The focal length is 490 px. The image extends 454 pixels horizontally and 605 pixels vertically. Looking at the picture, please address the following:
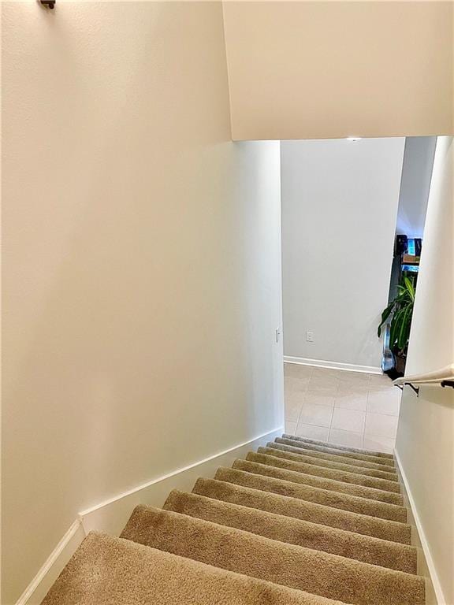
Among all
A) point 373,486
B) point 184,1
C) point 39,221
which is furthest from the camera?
point 373,486

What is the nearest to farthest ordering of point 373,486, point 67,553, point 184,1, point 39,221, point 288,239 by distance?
point 39,221 → point 67,553 → point 184,1 → point 373,486 → point 288,239

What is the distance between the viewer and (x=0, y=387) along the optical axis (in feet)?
3.73

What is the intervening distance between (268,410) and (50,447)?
2.93 meters

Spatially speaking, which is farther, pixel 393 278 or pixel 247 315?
pixel 393 278

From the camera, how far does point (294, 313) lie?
5883mm

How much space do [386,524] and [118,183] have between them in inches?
71.7

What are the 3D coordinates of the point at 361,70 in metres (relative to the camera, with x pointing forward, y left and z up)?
(2.33, -0.64, 1.11)

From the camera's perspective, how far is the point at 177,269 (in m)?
2.05

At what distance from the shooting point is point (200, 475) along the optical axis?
2.58 m

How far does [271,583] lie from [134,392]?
78cm

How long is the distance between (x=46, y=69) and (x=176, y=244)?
0.93 metres

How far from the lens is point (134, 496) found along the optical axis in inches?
73.9

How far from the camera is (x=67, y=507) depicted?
150 centimetres

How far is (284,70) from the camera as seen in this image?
2.43 meters

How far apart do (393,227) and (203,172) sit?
3.36 meters

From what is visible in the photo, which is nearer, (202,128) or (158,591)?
(158,591)

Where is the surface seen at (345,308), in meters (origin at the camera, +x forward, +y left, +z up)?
(5.58, -1.36, -0.07)

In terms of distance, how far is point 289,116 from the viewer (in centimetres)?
255

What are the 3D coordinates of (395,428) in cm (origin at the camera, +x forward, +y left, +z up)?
(491, -170, -128)

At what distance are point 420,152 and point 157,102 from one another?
4.45 metres

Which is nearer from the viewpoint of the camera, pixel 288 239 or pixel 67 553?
pixel 67 553

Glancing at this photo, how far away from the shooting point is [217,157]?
244cm
